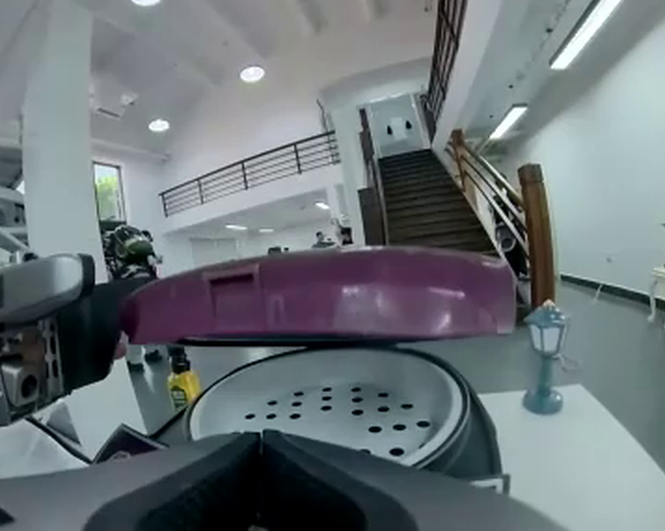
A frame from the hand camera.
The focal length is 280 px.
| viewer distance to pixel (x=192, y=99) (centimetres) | 644 |
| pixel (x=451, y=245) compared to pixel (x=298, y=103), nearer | pixel (x=451, y=245) |
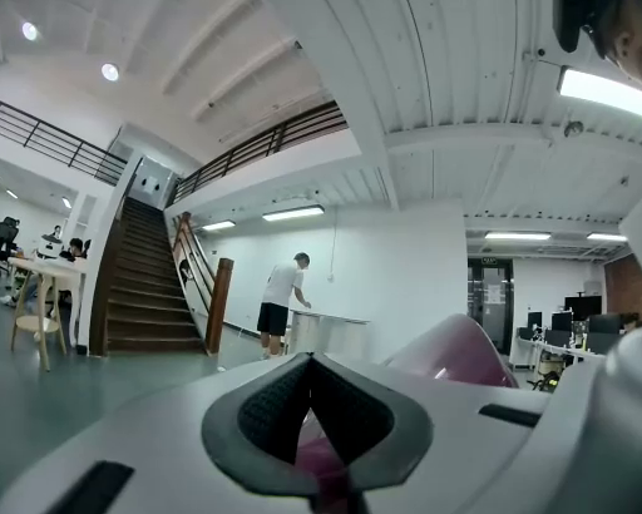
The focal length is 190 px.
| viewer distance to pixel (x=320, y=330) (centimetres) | 283 |
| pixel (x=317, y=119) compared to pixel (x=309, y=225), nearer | pixel (x=317, y=119) |
